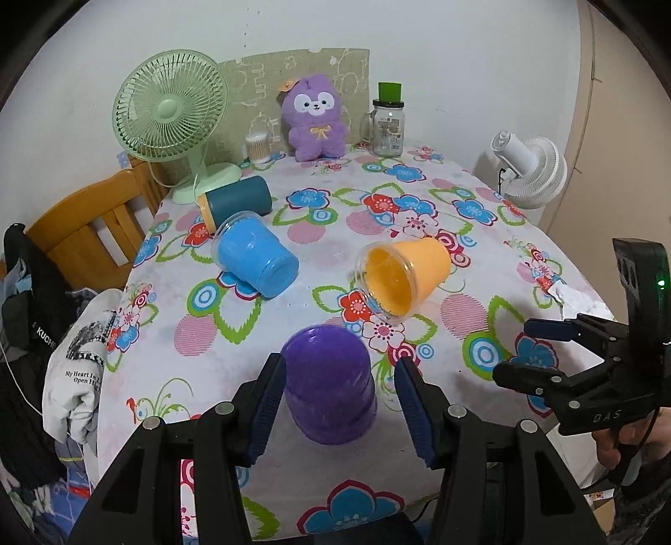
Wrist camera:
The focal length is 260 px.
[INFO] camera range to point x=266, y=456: 17.0 centimetres.
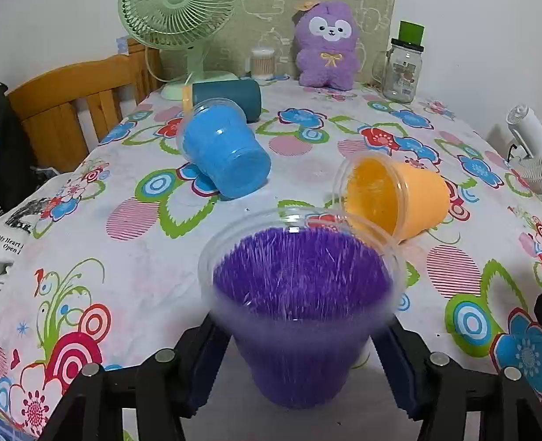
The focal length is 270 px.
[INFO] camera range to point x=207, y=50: 55.5 centimetres.
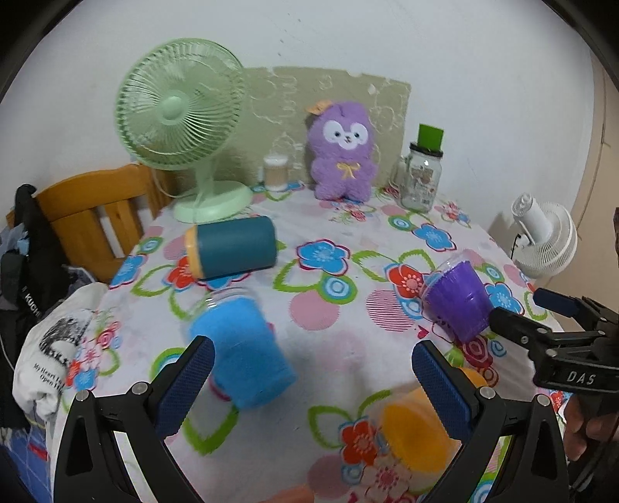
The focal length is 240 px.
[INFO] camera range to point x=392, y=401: 17.7 centimetres.
